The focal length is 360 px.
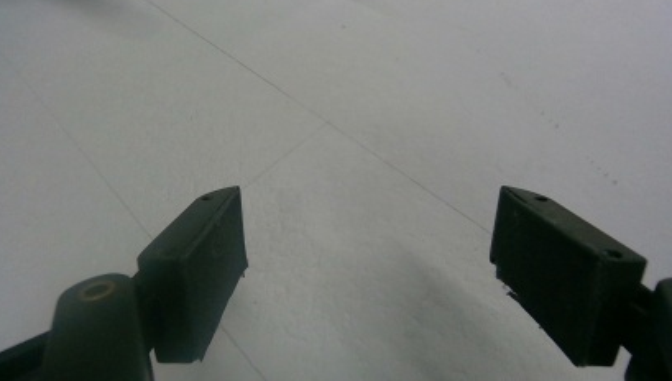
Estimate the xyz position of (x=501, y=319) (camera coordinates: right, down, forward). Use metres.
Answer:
(0.057, 0.044, 0.123)

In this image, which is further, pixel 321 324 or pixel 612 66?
pixel 612 66

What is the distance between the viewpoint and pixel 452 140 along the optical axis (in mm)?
166

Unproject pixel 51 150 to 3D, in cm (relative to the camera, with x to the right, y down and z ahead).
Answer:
(-13.9, -2.0, 17.4)

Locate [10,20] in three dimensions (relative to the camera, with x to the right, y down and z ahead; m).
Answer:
(-0.219, -0.115, 0.239)

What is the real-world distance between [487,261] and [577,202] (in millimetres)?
49

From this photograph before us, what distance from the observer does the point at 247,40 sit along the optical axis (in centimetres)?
21.6

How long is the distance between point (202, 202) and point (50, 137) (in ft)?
0.483

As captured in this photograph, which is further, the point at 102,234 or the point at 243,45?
the point at 243,45

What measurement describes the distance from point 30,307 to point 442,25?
24.4 centimetres

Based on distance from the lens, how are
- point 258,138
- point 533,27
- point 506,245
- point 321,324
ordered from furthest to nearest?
1. point 533,27
2. point 258,138
3. point 321,324
4. point 506,245

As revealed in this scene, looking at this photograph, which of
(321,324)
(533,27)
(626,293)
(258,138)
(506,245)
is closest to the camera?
(626,293)

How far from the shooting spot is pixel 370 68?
0.197 m

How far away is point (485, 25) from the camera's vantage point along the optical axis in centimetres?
21.4

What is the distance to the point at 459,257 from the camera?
0.135m

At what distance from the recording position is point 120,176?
163mm

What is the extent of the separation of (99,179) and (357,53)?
0.148 m

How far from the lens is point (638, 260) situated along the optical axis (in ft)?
0.208

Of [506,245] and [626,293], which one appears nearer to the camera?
[626,293]

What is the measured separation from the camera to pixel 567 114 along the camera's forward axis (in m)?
0.172

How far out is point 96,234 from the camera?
0.148m

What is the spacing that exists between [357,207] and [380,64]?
93 millimetres

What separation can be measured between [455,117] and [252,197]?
4.10 inches
